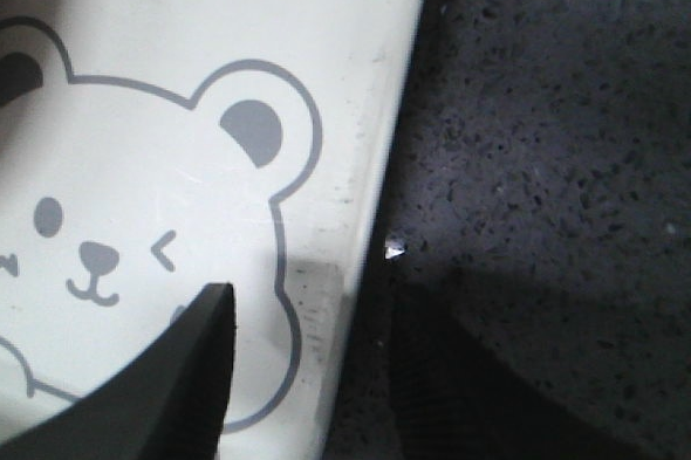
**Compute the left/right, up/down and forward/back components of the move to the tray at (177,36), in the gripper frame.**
Left by 3.5 centimeters, up by 5.3 centimeters, forward by 5.0 centimeters.

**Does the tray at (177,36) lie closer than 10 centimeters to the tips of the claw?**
Yes.

